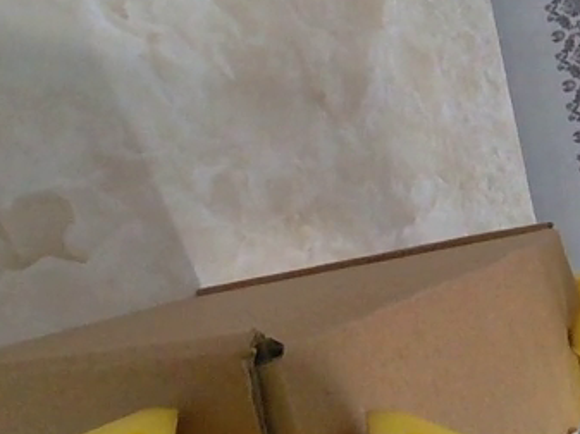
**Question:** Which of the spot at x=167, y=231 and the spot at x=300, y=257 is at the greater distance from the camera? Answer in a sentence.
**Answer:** It's the spot at x=300, y=257.

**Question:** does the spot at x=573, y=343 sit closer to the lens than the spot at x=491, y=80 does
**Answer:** Yes.

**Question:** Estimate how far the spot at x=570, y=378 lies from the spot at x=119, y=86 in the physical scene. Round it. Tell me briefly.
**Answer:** ~20 cm

